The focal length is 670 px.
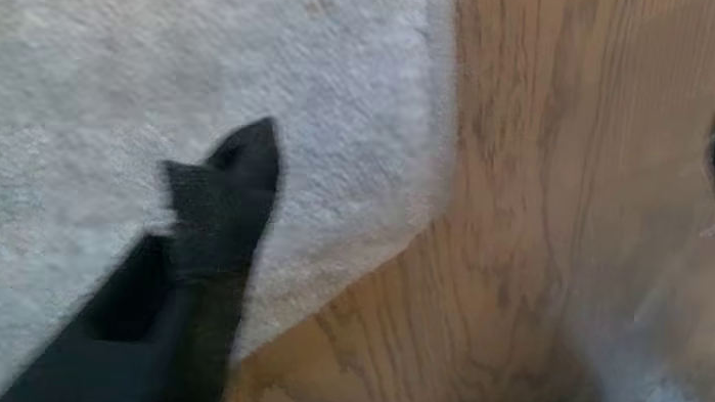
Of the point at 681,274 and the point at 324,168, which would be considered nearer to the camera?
the point at 324,168

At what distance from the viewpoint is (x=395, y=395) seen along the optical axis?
50.5 centimetres

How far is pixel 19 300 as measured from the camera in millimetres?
315

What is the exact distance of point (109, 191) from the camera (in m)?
0.30

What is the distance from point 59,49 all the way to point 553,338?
0.43 m

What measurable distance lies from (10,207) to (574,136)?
0.31 metres

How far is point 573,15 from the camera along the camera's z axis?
35.8 cm

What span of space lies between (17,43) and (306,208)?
0.13 meters

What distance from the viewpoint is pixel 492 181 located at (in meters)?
0.41

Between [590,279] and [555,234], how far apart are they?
0.250ft

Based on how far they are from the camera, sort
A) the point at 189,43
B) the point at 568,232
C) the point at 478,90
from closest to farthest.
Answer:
the point at 189,43
the point at 478,90
the point at 568,232

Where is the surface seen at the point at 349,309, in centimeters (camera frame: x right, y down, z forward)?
(-0.4, 6.8, 43.0)

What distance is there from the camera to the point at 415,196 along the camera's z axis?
1.049ft

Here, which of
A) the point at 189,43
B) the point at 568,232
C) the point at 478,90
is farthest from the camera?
the point at 568,232

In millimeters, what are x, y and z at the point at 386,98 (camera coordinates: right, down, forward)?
(13, -46, 296)

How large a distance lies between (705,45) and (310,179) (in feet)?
0.93

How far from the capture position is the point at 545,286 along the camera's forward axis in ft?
1.63

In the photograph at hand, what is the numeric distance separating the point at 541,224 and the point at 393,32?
0.22 metres

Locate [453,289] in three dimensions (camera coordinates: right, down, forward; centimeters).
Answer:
(6.7, 6.1, 45.9)

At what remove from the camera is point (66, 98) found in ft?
0.91

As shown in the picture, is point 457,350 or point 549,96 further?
point 457,350

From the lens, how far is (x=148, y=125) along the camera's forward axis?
11.38 inches

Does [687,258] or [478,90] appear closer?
[478,90]
